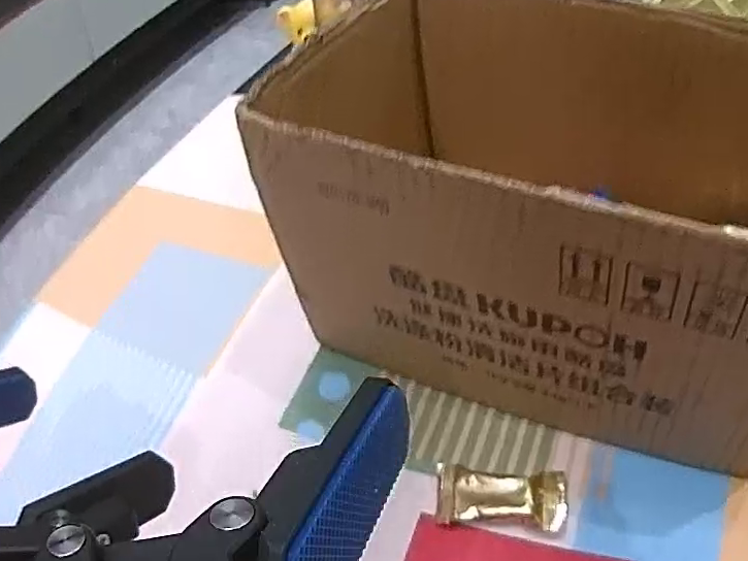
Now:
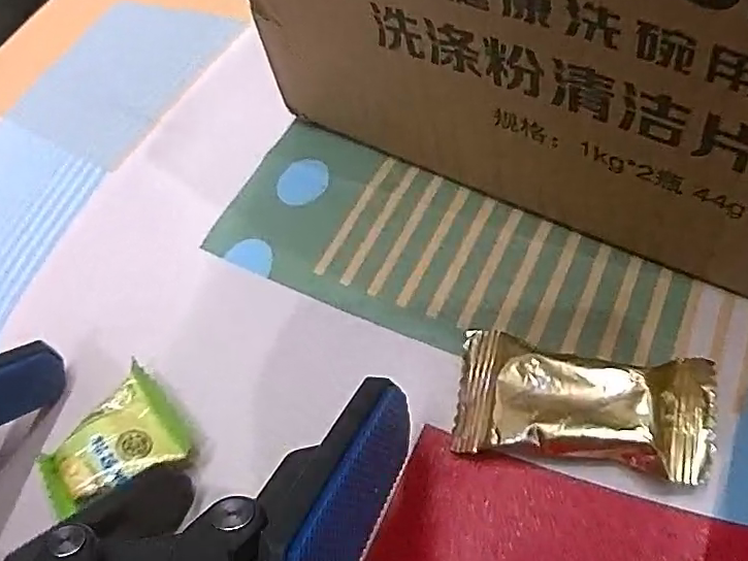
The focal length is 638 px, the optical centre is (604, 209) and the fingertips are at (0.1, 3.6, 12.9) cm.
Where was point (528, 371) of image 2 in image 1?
[470, 481]
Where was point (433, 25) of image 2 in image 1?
[407, 319]
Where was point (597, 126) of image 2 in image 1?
[491, 364]
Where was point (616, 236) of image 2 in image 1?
[512, 409]
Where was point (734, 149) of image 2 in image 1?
[552, 375]
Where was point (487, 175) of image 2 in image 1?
[440, 381]
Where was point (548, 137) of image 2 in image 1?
[468, 367]
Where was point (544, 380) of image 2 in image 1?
[478, 485]
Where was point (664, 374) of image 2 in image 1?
[538, 479]
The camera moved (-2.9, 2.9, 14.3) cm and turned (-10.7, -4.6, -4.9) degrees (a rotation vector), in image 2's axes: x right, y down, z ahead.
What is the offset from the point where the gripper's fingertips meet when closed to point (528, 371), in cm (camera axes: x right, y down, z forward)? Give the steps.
Same point in image 1: (470, 481)
Lens distortion: too large to triangulate
Estimated depth ≈ 13.4 cm
Right of the camera = (x − centre x) × depth ÷ focal length = (528 − 604) × 13.4 ÷ 638 = -1.6 cm
Down from the camera = (y − centre y) × depth ÷ focal length = (371 − 209) × 13.4 ÷ 638 = 3.4 cm
Offset = (right, down, depth) − fingertips = (-1.6, 3.4, 13.4) − (0.1, 3.6, 12.9) = (-1.7, -0.2, 0.5) cm
Between the fingers? maybe
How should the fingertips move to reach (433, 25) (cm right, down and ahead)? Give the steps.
Same point in image 1: (407, 319)
Lens distortion: too large to triangulate
Estimated depth ≈ 12.6 cm
Right of the camera ≈ -3.6 cm
Down from the camera ≈ -3.9 cm
Offset = (right, down, depth) − fingertips = (-3.6, -3.9, 12.6) − (0.1, 3.6, 12.9) = (-3.7, -7.5, -0.3) cm
Between the fingers? no
